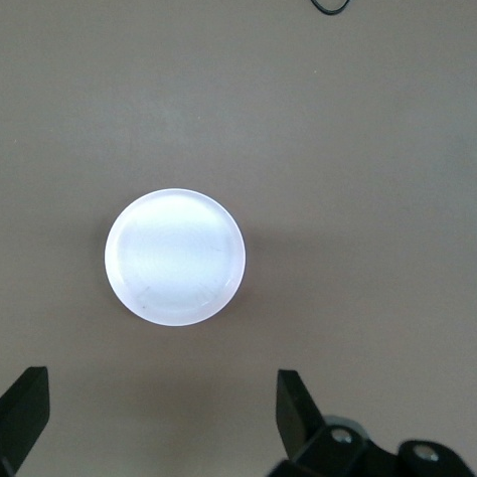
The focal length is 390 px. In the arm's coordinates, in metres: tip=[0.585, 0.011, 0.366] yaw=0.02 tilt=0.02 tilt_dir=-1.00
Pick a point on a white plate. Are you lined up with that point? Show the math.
White plate: at (174, 255)
Going straight down, the gripper lands at: (178, 246)
Gap right in the image ≈ -0.006 m
Gap up in the image ≈ -0.012 m
Image right, in the arm's axes = (cos(yaw), sin(yaw)) = (cos(0.02), sin(0.02)) = (1.000, 0.020)
Image up, in the arm's axes = (-sin(yaw), cos(yaw)) = (-0.020, 1.000)
Move = gap right * image right + gap up * image up = -0.006 * (1.000, 0.020) + (-0.012) * (-0.020, 1.000) = (-0.006, -0.012) m
Goal = tip + move = (0.585, 0.011) + (-0.006, -0.012) = (0.579, -0.001) m
Distance to move = sqrt((-0.006)^2 + (-0.012)^2) = 0.013 m
Lined up (within 0.02 m)? 0.013 < 0.02, so yes
